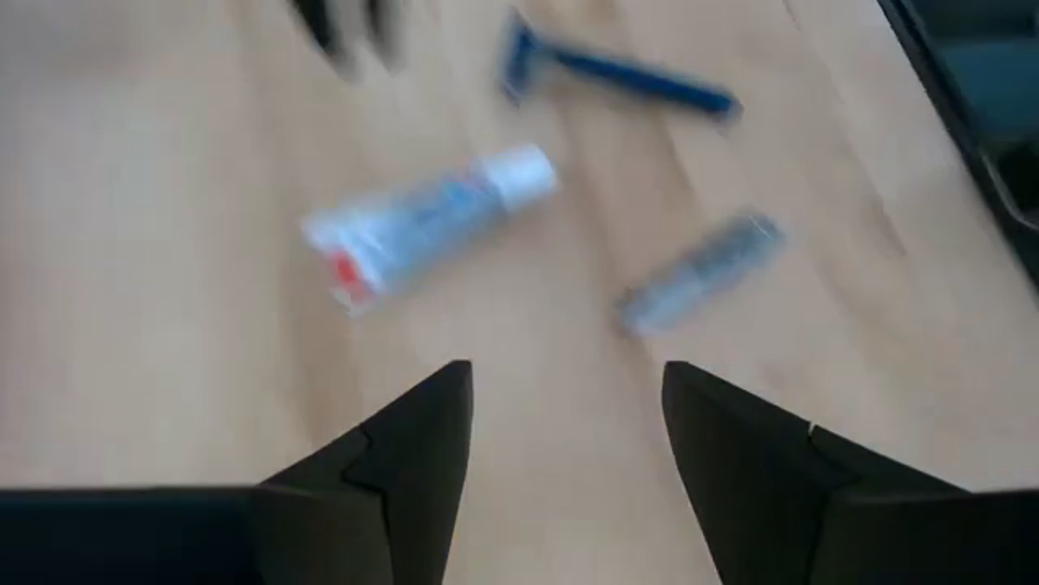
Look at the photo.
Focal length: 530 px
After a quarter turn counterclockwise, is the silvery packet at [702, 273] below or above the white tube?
above

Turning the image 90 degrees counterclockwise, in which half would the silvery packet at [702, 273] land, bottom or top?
top

